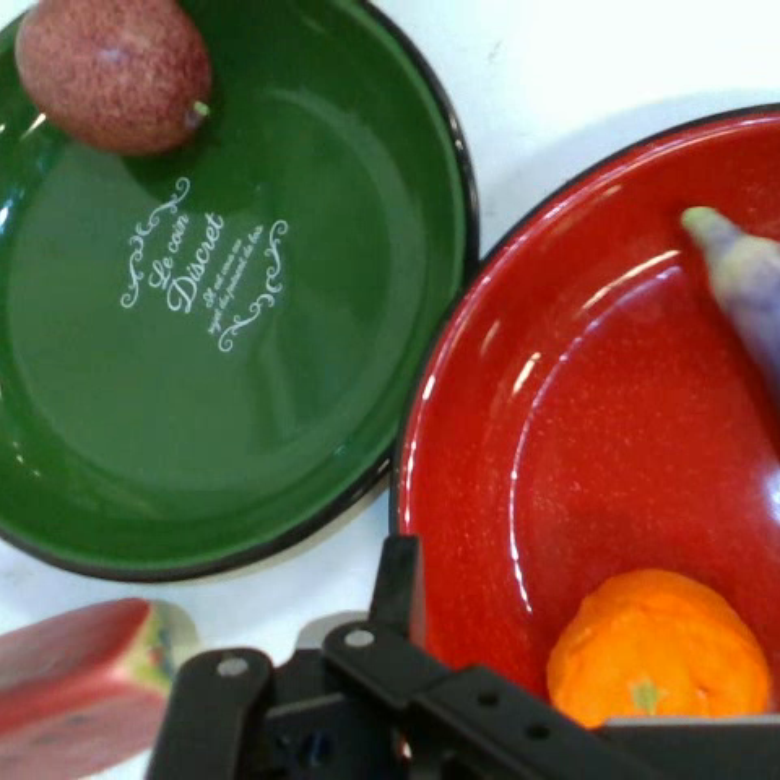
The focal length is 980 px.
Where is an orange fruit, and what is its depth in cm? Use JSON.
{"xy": [658, 649], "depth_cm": 27.1}
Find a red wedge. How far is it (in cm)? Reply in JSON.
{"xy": [47, 673], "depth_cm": 28.2}
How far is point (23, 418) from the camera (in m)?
0.373
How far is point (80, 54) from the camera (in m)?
0.323
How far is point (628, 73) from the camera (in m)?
0.350
